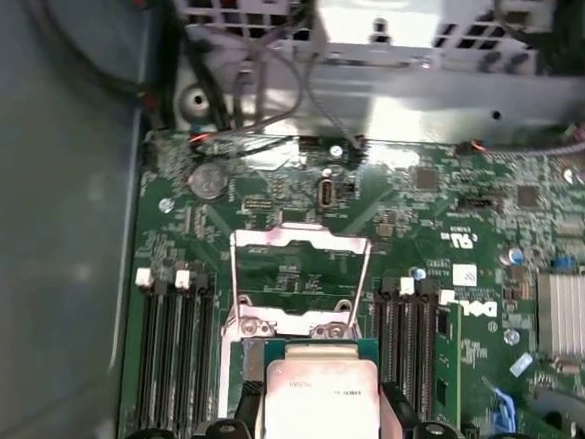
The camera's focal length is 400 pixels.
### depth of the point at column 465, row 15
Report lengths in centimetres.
Looks like 21.1 cm.

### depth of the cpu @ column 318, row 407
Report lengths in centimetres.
Looks like 14.3 cm.

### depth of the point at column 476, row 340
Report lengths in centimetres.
Looks like 21.5 cm.

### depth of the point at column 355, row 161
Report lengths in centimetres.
Looks like 22.7 cm.

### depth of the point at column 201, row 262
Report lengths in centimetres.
Looks like 21.9 cm.

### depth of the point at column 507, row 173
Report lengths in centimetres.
Looks like 22.7 cm.

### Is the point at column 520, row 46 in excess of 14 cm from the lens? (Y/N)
Y

